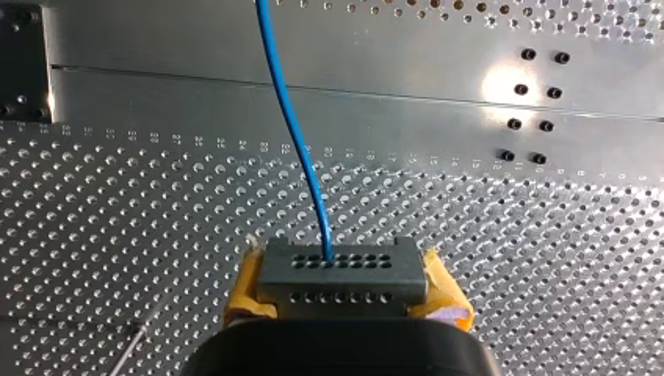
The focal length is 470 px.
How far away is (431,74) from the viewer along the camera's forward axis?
418mm

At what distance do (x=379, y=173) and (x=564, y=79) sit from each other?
182 mm

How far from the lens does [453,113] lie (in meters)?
0.429

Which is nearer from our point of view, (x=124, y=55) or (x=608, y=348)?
(x=124, y=55)

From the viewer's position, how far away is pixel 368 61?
0.414 m

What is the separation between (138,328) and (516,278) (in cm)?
39.2

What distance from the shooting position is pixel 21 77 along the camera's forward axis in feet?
1.351

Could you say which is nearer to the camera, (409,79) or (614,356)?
(409,79)

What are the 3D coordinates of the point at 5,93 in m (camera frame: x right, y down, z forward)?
(-0.289, -0.095, 0.415)

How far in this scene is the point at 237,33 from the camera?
406 mm

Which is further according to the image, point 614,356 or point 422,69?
point 614,356

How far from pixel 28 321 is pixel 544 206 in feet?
1.754

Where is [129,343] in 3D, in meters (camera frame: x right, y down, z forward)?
(-0.204, 0.142, 0.471)

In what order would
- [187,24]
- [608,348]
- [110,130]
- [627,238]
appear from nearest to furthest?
1. [187,24]
2. [110,130]
3. [627,238]
4. [608,348]

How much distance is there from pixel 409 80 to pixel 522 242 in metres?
0.196

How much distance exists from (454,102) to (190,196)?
0.862 feet

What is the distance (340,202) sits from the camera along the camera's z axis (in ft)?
1.489

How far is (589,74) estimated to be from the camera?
1.375 feet

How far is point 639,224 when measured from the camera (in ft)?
1.522

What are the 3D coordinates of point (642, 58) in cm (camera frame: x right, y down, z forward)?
(27.2, -12.5, 41.5)

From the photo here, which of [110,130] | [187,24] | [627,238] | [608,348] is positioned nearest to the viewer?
[187,24]

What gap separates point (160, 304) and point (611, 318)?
18.51 inches

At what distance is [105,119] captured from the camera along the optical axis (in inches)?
16.83
